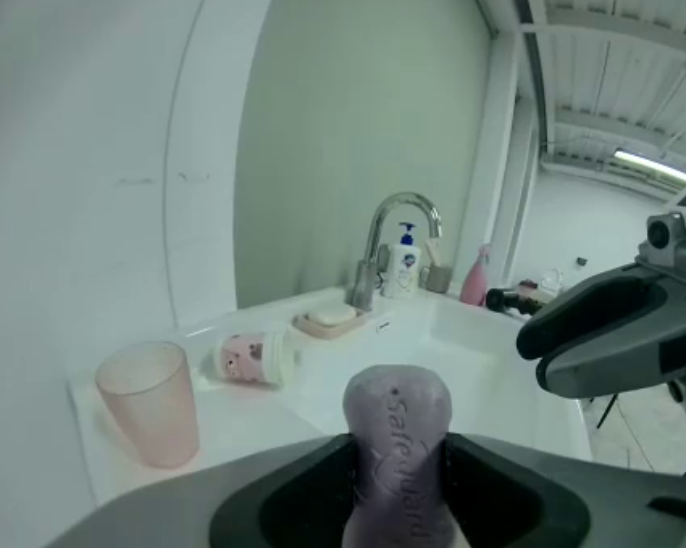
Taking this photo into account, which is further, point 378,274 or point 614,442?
point 614,442

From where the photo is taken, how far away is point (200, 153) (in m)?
0.305

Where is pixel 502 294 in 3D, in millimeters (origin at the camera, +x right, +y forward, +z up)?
(478, 634, -48)

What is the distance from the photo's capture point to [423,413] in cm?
8.3

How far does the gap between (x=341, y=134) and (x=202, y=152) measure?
0.436 meters

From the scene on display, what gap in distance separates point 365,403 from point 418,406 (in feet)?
0.072

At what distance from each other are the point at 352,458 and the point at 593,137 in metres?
4.717

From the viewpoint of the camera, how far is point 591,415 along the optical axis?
37.69 inches

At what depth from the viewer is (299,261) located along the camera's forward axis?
638 millimetres

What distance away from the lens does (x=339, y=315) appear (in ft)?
1.439

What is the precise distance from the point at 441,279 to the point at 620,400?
208.6 centimetres

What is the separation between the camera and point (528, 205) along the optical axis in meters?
2.774

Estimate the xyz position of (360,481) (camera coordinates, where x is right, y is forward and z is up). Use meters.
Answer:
(0.003, 0.078, -0.083)

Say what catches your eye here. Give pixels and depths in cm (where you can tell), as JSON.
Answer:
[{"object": "toppled small cup", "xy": [254, 357], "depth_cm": 28.0}, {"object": "pink cup", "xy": [150, 405]}]

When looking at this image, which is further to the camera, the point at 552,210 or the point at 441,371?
the point at 552,210

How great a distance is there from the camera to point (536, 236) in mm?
3399

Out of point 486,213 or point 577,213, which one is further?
point 577,213

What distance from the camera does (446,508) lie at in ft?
0.212
